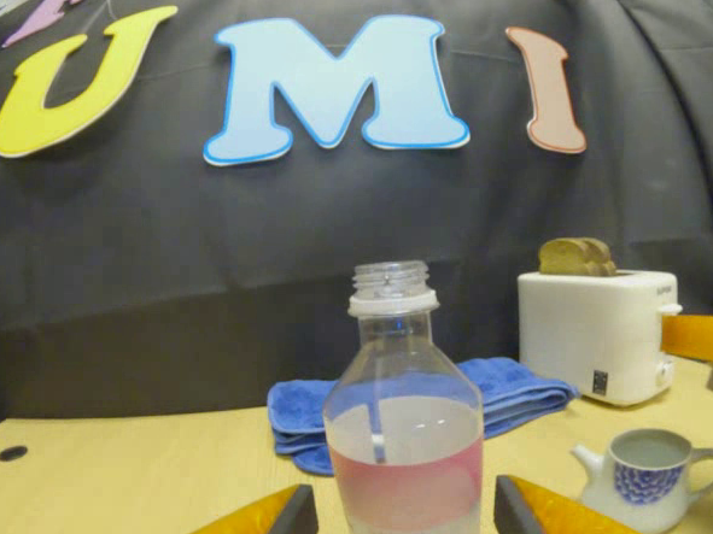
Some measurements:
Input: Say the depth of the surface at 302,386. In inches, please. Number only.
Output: 18.3
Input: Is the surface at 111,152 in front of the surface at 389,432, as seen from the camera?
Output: No.
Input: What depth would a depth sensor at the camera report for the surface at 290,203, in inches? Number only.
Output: 19.6
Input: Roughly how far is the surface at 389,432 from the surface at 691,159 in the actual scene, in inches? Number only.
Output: 37.2
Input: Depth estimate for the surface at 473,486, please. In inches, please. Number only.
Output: 4.7
